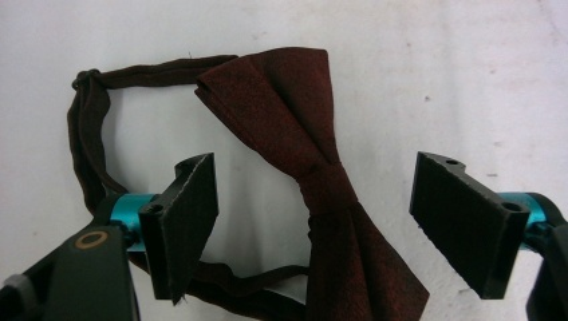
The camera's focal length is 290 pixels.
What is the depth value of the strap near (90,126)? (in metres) Roughly 0.121 m from the viewpoint.
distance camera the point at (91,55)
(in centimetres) It's about 12.7 cm away.
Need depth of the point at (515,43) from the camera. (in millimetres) The camera is 136 mm from the point at (515,43).
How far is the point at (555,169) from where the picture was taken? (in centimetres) It's about 12.9 cm away.
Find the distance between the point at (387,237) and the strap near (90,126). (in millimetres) Around 133 mm.
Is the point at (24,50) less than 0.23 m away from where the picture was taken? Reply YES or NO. YES
